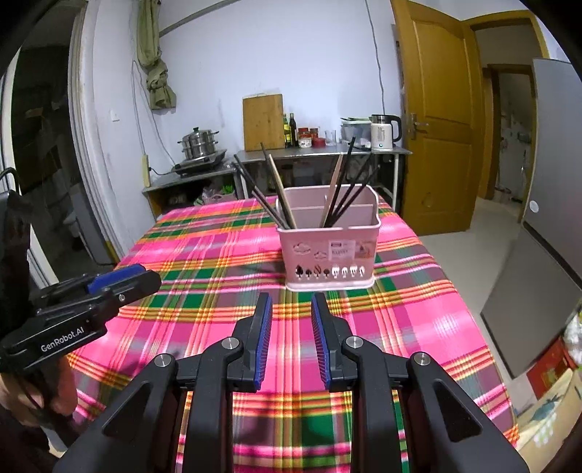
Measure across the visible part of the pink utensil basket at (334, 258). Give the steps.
Physical size ~ 13.9 cm
Opposite edges: (280, 240), (378, 235)
Size in the image = sqrt((378 - 280)**2 + (240 - 235)**2) = 98 px
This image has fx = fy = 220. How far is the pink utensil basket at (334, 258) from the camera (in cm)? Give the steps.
Depth = focal length * physical size / size in the image = 220 * 13.9 / 98 = 31.2 cm
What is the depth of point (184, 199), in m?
1.508
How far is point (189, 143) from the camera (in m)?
1.330
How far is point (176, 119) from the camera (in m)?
1.499
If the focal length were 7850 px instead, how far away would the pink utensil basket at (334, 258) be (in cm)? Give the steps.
Depth = focal length * physical size / size in the image = 7850 * 13.9 / 98 = 1113.4 cm
